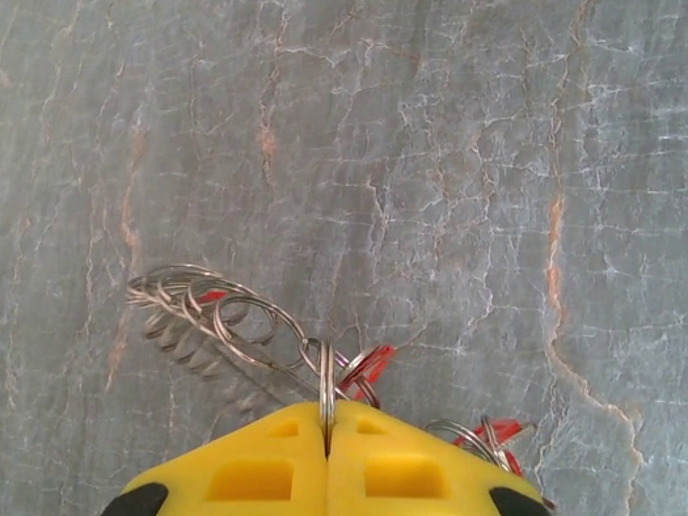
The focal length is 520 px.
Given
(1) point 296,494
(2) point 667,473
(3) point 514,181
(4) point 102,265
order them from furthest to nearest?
(4) point 102,265
(3) point 514,181
(2) point 667,473
(1) point 296,494

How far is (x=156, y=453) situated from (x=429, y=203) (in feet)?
0.707

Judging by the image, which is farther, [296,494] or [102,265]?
[102,265]

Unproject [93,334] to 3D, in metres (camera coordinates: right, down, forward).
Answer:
(-0.165, 0.050, 0.333)

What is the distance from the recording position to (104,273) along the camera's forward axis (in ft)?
1.108

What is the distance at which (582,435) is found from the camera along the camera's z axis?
0.780ft

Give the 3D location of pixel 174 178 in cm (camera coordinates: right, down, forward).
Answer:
(-11.1, -5.2, 33.1)

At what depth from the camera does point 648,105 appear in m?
0.249

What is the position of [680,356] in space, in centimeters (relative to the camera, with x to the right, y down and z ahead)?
(14.6, 4.3, 23.0)

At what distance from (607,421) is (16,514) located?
0.356 metres

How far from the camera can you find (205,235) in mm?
317

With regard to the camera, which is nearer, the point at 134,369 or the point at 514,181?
the point at 514,181

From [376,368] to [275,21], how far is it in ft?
0.739

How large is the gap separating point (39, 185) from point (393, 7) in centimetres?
28.2

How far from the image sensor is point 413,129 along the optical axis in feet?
0.933

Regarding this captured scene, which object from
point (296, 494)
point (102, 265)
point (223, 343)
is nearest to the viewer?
point (296, 494)

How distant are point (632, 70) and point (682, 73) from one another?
21mm

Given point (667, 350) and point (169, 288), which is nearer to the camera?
point (667, 350)

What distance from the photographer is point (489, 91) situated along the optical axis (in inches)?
10.80

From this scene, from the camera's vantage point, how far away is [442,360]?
262 millimetres

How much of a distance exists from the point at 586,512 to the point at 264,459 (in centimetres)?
21.6

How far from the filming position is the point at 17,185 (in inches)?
14.86

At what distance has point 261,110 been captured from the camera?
31.8 centimetres
